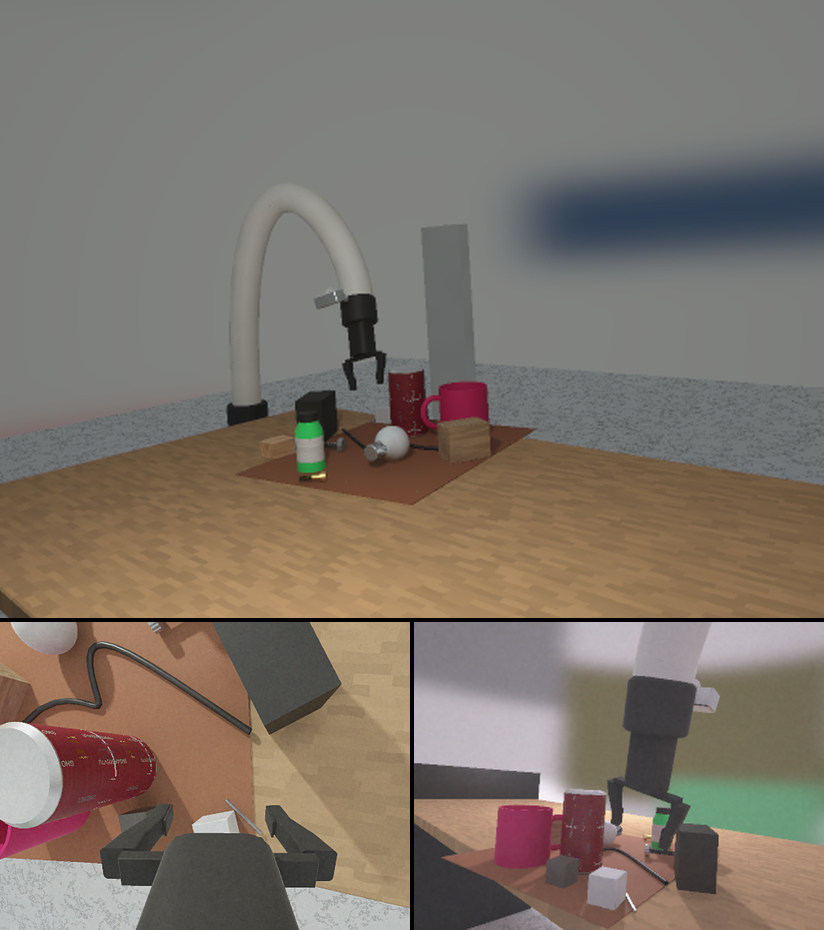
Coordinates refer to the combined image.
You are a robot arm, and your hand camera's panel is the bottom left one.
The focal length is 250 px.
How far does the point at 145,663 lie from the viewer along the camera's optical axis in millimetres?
249

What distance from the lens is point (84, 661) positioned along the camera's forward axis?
27.7 centimetres

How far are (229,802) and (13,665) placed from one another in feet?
0.99

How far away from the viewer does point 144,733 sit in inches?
10.37

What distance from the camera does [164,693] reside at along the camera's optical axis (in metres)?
0.25

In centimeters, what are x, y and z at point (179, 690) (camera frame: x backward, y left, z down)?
(-24.8, 2.5, -8.6)

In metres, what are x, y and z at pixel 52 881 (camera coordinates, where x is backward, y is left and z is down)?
(-1.325, 0.783, 0.543)

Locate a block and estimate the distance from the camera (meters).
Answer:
[272,650], 0.147 meters

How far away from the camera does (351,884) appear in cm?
21.7

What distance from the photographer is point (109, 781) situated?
0.19 metres

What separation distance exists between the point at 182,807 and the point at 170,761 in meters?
0.05

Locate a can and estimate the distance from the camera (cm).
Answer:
(58,771), 14.9 cm

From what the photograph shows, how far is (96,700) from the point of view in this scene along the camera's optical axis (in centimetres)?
27.0

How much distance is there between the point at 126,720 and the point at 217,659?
11.3 cm

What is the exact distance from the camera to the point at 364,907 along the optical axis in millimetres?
887
